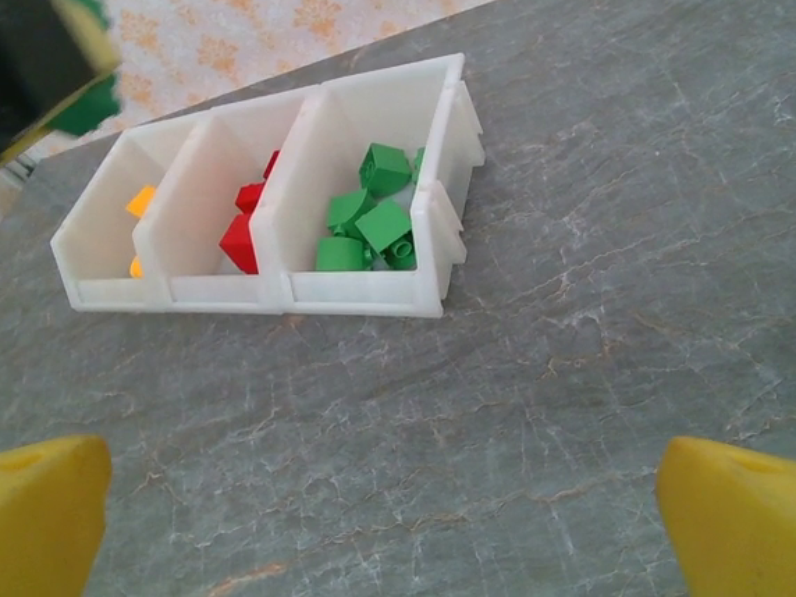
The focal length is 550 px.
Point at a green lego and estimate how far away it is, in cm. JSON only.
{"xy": [386, 171], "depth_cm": 42.4}
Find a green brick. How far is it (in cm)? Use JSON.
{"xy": [348, 206], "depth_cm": 40.2}
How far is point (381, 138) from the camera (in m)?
0.45
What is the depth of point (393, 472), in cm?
31.2
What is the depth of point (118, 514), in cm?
37.8
